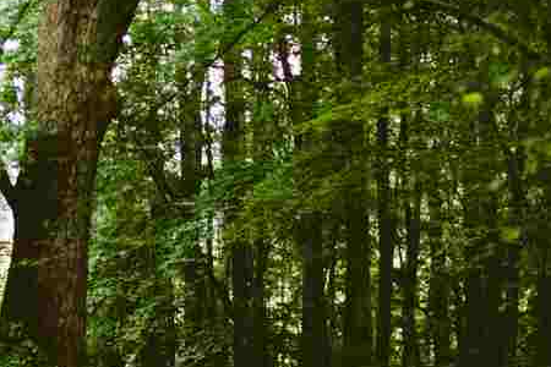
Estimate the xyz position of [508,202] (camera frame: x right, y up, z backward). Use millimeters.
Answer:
(3309, -277, -12288)

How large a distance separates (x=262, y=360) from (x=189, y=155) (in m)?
6.55

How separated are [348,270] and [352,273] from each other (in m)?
0.17

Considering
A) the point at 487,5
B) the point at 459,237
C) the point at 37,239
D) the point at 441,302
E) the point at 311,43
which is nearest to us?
the point at 487,5

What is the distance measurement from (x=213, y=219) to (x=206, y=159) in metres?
6.28

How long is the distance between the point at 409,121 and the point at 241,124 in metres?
7.75

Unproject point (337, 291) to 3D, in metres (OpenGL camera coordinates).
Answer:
(2.16, -3.84, -29.97)

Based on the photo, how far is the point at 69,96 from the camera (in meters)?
13.7

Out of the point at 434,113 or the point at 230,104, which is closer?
the point at 434,113

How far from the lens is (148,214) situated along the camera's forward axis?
2425cm

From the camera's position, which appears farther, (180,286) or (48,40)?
(180,286)

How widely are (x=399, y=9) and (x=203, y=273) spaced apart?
62.4 ft

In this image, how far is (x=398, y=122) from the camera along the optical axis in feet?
78.9

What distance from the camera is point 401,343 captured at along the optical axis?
26954 mm

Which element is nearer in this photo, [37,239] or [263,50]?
[37,239]

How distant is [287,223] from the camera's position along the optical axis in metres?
19.6

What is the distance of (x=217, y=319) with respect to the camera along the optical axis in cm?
2583

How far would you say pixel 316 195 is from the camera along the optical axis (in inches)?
645

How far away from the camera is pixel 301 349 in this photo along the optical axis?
979 inches

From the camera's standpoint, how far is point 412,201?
868 inches

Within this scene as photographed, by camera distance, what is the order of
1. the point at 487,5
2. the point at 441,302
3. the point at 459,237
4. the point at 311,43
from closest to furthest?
1. the point at 487,5
2. the point at 459,237
3. the point at 311,43
4. the point at 441,302

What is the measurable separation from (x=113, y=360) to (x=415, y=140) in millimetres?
12993

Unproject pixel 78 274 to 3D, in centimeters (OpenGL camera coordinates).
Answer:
(-326, -151, -1373)
